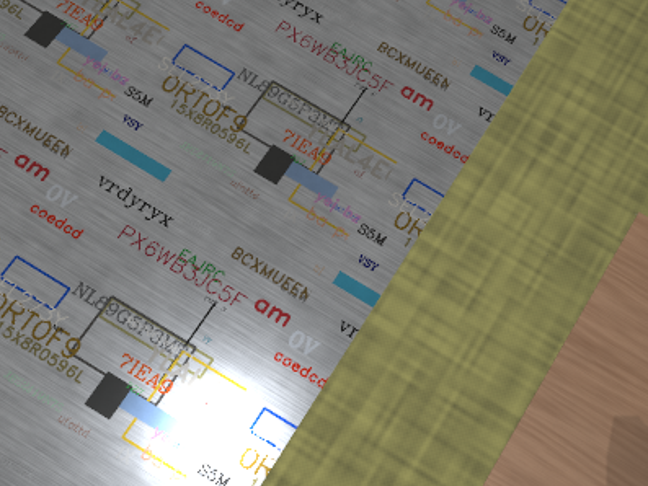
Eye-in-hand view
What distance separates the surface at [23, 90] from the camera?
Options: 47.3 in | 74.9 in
47.3 in

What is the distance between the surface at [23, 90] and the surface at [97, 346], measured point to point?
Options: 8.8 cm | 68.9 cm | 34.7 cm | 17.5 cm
34.7 cm

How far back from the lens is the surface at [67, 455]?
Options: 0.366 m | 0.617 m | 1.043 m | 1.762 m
1.043 m

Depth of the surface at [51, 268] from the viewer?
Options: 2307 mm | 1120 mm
1120 mm

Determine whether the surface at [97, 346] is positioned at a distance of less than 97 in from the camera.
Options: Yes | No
Yes

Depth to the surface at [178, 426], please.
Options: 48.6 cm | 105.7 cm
105.7 cm

